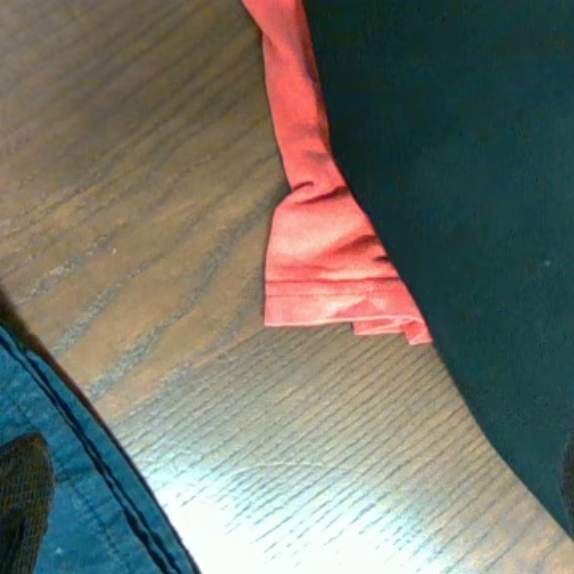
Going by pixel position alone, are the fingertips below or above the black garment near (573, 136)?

Below.

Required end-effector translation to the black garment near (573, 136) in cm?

Right 12.5 centimetres, then up 3.5 centimetres, then forward 17.6 centimetres.

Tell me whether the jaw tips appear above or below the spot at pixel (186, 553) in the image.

Above.

